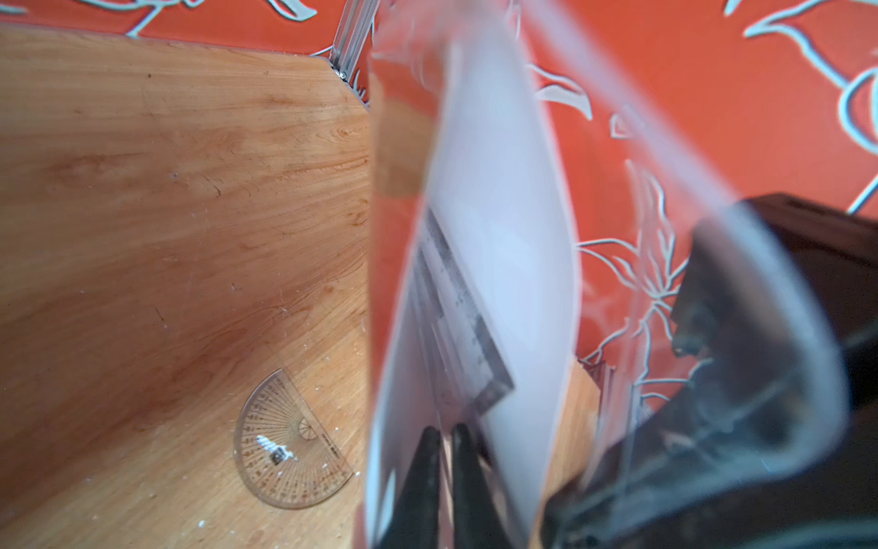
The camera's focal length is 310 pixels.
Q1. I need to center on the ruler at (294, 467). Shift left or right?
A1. left

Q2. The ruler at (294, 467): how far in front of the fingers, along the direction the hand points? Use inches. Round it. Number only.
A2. 3

